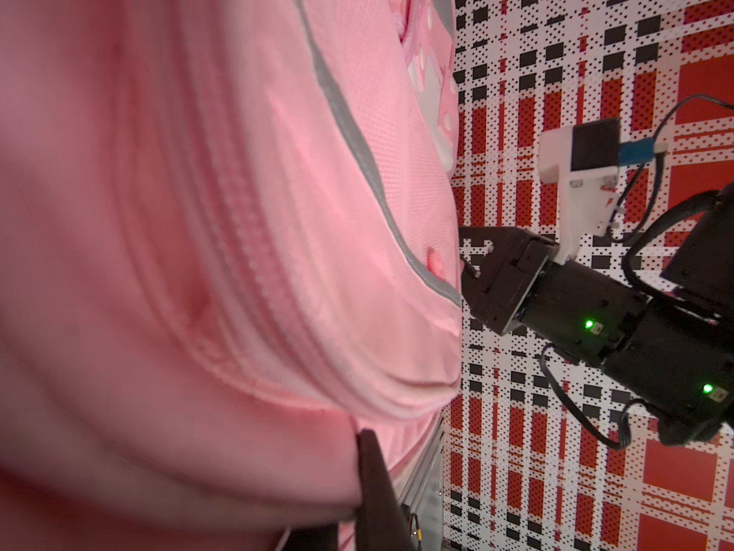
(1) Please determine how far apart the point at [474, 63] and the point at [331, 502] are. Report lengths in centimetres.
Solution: Just about 61.0 cm.
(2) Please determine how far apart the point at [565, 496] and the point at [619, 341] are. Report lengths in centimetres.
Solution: Just about 50.1 cm.
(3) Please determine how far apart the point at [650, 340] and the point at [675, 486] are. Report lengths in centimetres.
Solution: Just about 47.0 cm.
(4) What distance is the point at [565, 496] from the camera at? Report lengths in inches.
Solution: Close to 21.9 in.
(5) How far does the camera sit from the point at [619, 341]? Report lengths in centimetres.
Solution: Depth: 20.7 cm.
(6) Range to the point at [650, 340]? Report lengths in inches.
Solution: 7.9 in or so.
